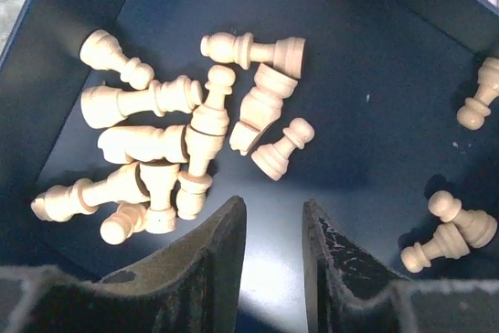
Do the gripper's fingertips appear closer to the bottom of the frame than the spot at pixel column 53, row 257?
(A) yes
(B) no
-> B
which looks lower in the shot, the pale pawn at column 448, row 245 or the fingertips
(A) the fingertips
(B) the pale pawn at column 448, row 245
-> B
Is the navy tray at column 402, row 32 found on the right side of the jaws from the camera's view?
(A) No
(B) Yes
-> B
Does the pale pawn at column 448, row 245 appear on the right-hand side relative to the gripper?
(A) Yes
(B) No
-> A
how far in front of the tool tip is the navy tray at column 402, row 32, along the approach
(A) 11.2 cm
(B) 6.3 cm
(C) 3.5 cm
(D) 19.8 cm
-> B
